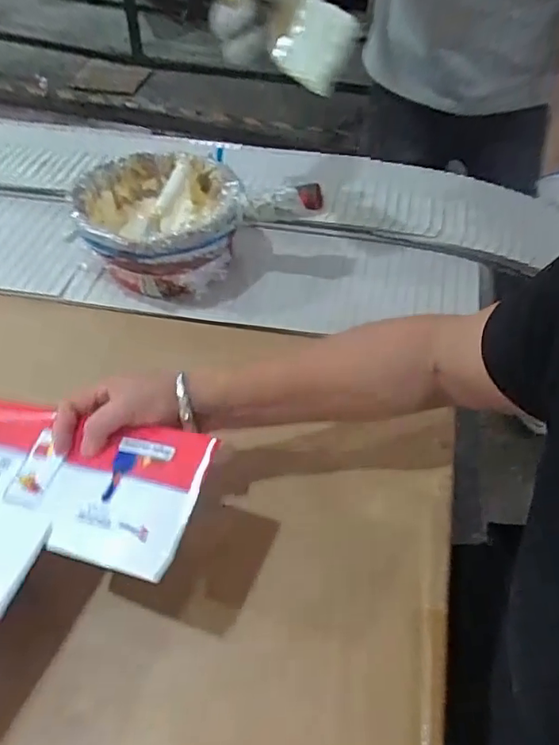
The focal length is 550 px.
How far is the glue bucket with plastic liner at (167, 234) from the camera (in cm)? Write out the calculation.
Edge pixels: (71, 212), (243, 212)
Actual span ≈ 21.7 cm
Apparent span = 243 − 71 = 172 px
Distance from the camera = focal length × actual span / apparent span = 550 × 21.7 / 172 = 69.4 cm
